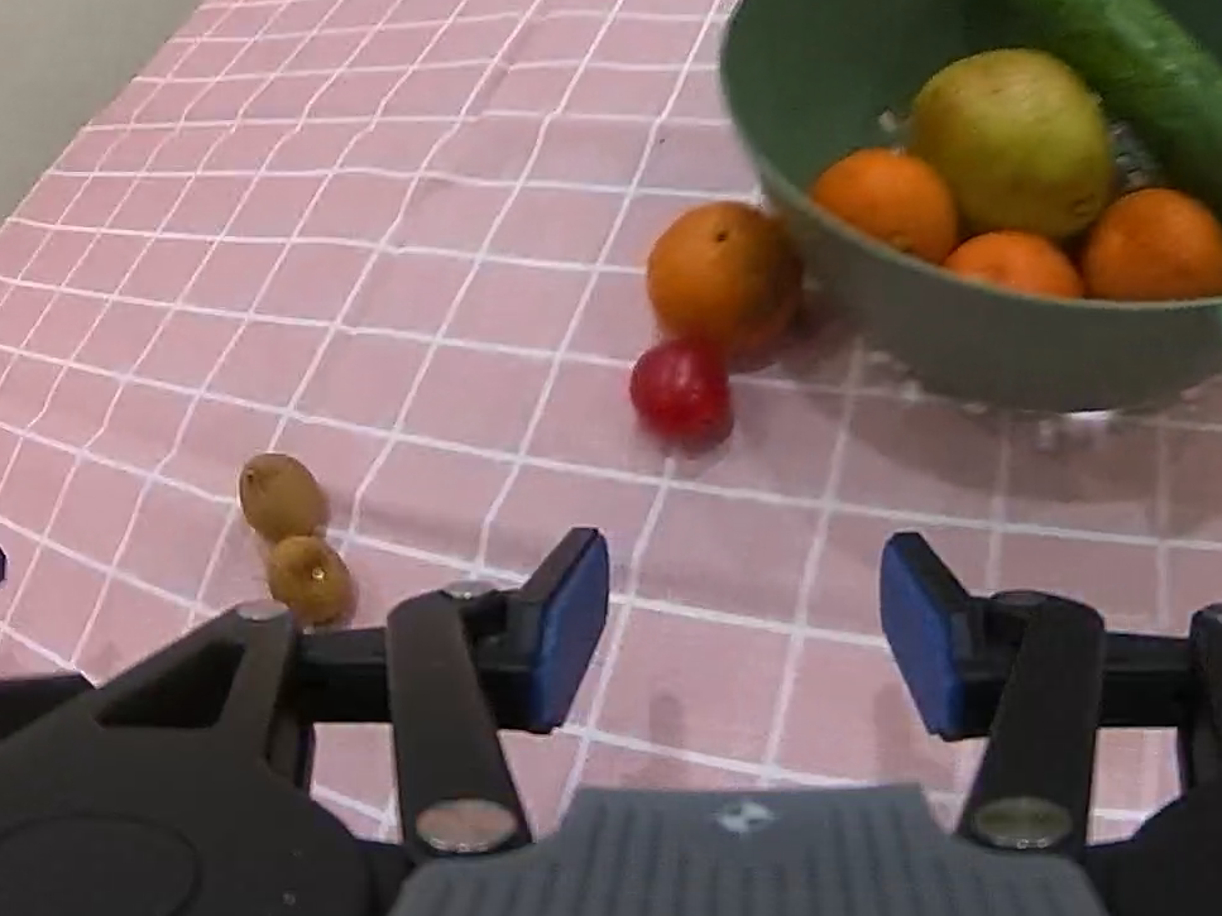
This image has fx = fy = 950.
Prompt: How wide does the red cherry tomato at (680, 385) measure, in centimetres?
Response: Roughly 2.8 cm.

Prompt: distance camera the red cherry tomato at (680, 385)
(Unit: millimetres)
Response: Roughly 266 mm.

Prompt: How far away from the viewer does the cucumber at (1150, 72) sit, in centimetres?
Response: Roughly 25.8 cm.

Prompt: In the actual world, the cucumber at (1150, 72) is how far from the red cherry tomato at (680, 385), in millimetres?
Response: Roughly 167 mm.

